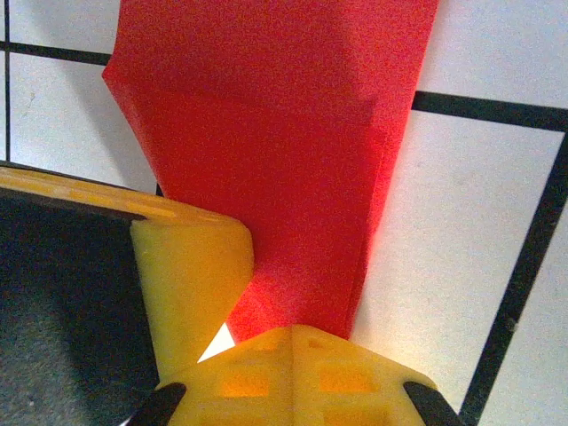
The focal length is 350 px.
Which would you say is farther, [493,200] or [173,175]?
[173,175]

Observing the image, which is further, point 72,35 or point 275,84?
point 72,35

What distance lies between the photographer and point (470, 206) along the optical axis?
7.0 cm

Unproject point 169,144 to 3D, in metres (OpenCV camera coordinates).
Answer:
(-0.034, -0.022, 0.105)

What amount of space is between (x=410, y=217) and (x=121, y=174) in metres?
0.097

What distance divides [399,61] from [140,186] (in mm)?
89

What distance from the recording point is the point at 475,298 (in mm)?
72

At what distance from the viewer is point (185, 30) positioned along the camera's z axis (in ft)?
0.325

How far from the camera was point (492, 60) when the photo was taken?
0.066m

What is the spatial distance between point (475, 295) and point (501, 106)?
3.8 cm

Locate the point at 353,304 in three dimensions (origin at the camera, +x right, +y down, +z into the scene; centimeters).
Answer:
(1.7, 2.1, 8.5)

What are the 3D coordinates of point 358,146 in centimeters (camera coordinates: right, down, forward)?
(1.7, -1.6, 7.9)

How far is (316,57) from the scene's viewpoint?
8.1 cm

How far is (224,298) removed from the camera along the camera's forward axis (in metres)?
0.083

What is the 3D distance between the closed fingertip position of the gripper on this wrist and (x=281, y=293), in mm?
14

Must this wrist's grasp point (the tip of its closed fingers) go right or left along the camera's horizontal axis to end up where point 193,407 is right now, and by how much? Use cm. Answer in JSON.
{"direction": "left", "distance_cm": 1.7}

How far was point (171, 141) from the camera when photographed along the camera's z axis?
105 millimetres

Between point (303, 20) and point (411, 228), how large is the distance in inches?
2.13

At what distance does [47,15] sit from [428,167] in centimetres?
14.9

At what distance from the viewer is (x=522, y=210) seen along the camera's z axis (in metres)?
0.066

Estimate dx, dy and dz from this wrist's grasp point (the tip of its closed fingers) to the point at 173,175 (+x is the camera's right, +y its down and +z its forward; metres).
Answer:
(-0.036, -0.047, 0.013)

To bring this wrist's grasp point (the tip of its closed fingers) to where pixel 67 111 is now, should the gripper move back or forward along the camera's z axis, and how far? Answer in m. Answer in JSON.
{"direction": "forward", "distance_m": 0.040}

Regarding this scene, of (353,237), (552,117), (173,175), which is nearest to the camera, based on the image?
(552,117)

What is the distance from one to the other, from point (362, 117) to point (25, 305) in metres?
0.072

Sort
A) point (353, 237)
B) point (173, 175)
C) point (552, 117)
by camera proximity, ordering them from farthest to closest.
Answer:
1. point (173, 175)
2. point (353, 237)
3. point (552, 117)

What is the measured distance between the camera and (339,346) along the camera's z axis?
7.7 centimetres

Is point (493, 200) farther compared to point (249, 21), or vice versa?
point (249, 21)
